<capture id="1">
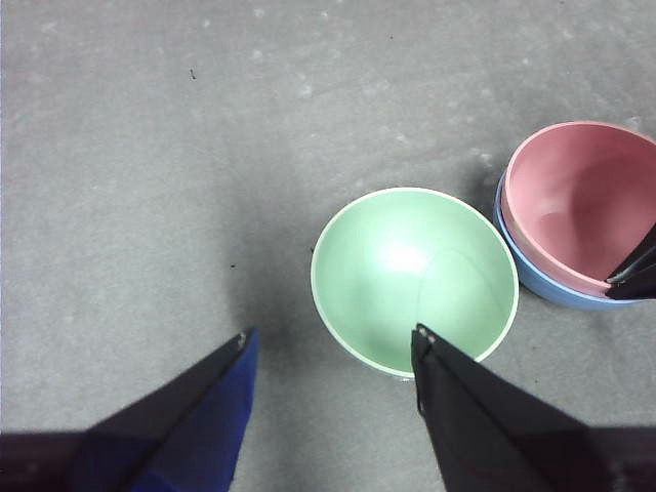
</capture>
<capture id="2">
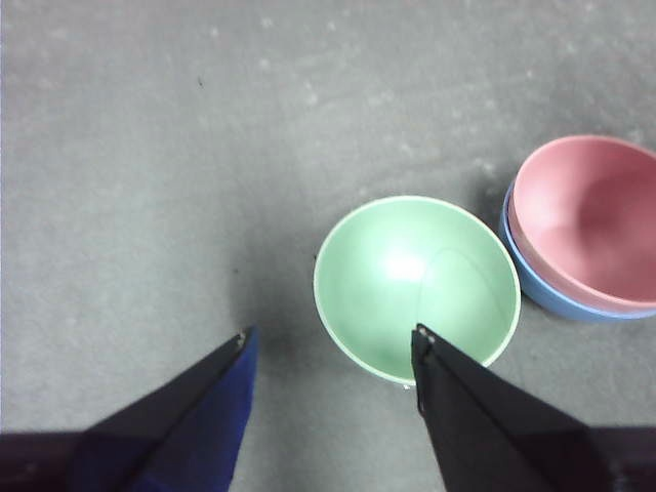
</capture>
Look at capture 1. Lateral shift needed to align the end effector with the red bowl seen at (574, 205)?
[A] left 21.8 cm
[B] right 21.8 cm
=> B
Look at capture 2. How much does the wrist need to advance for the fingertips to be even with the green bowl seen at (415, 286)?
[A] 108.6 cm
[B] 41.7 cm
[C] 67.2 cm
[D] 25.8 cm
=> D
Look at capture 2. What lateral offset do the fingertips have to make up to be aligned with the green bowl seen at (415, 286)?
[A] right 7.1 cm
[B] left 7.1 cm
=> A
